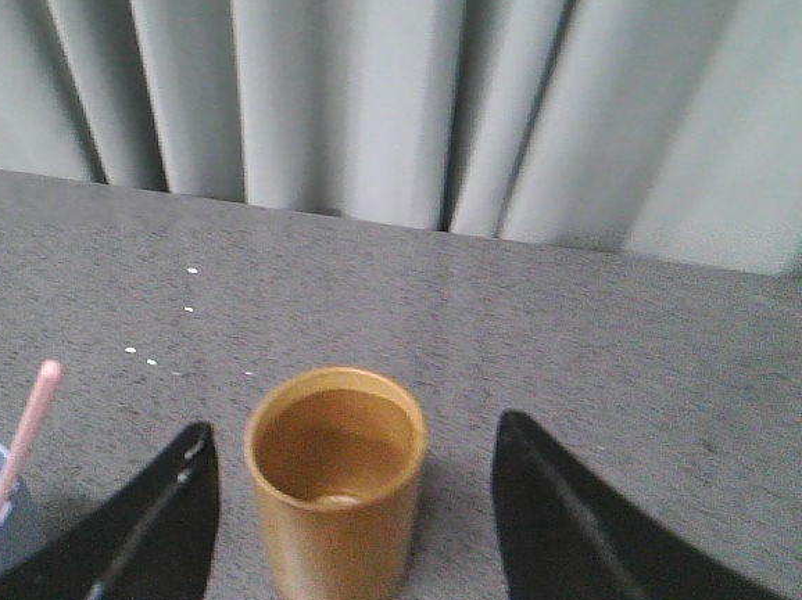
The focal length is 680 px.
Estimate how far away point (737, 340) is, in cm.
53.3
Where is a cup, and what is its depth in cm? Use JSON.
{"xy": [335, 439], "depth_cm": 36.0}
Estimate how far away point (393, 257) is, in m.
0.605
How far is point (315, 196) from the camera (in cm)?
66.6
